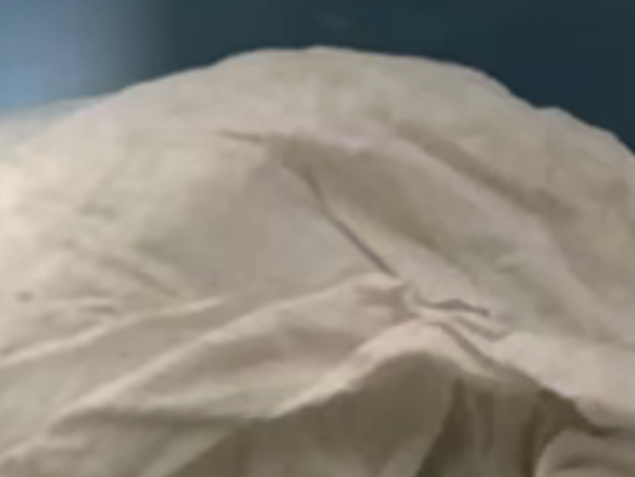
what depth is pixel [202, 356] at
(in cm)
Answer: 9.0 cm
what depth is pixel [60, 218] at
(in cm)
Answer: 9.2 cm
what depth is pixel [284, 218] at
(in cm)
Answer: 9.0 cm
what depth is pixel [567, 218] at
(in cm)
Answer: 8.8 cm
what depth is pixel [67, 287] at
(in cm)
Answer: 9.2 cm
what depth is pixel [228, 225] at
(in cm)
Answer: 9.0 cm
